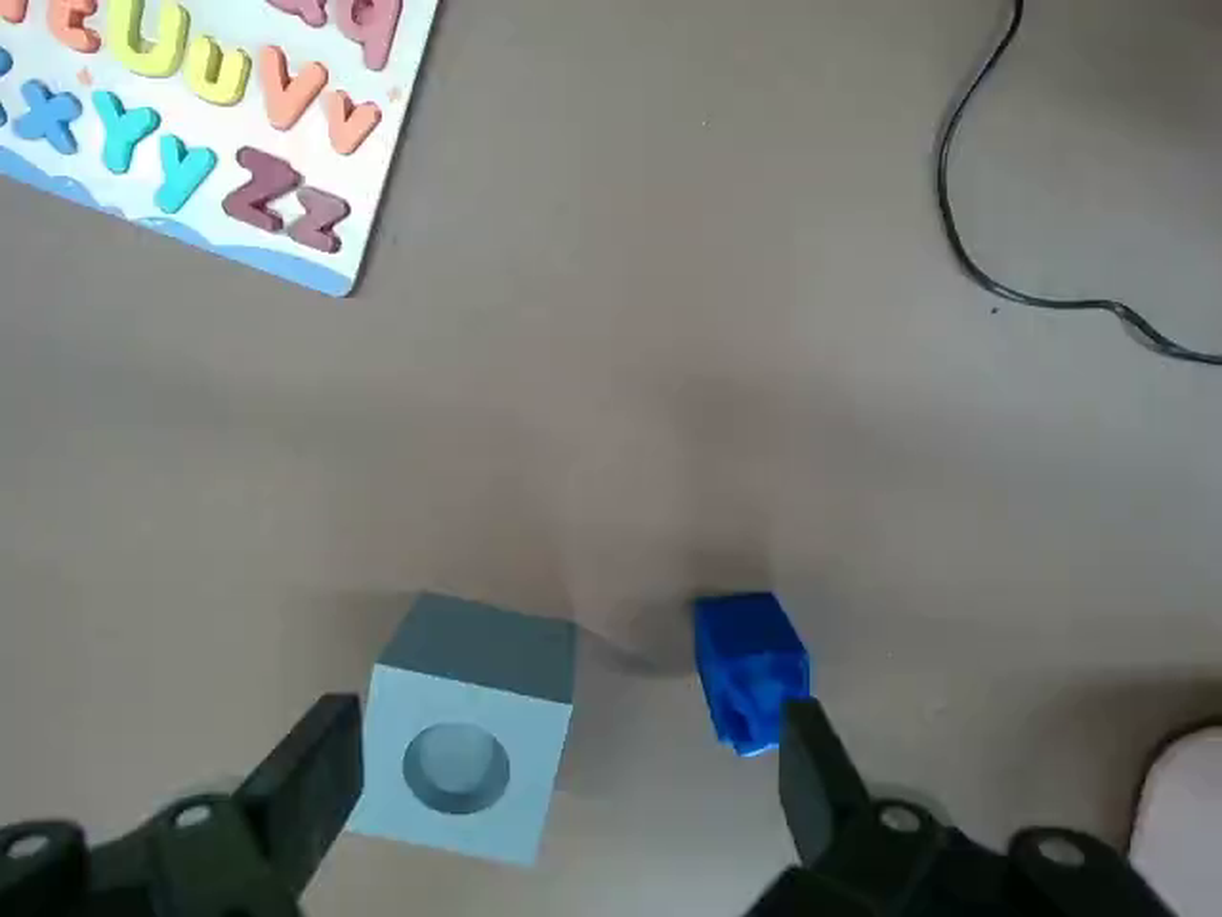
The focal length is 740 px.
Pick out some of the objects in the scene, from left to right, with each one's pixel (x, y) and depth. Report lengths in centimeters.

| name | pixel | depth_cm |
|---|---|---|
| alphabet puzzle board | [260, 134] | 33.6 |
| light blue box | [468, 713] | 33.0 |
| blue block | [751, 660] | 34.5 |

